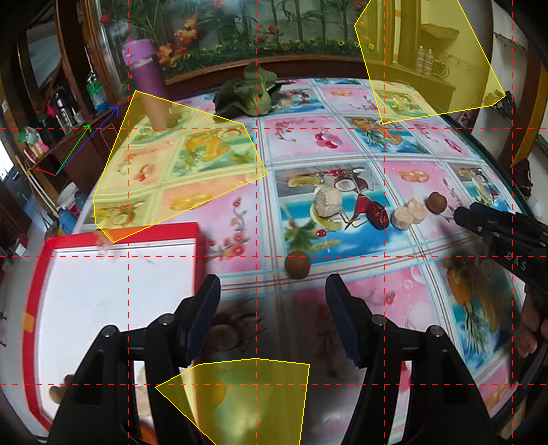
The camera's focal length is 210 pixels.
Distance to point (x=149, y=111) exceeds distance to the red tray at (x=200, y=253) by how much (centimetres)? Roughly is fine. 17 cm
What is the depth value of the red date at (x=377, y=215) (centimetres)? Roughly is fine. 18 cm
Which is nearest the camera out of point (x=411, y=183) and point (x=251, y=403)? point (x=251, y=403)
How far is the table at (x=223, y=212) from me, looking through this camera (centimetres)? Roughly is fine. 22 cm
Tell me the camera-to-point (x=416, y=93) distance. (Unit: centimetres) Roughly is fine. 40 cm
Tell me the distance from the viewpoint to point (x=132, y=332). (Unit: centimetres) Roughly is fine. 7 cm
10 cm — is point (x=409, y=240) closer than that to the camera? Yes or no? no
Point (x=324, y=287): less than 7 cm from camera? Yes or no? no
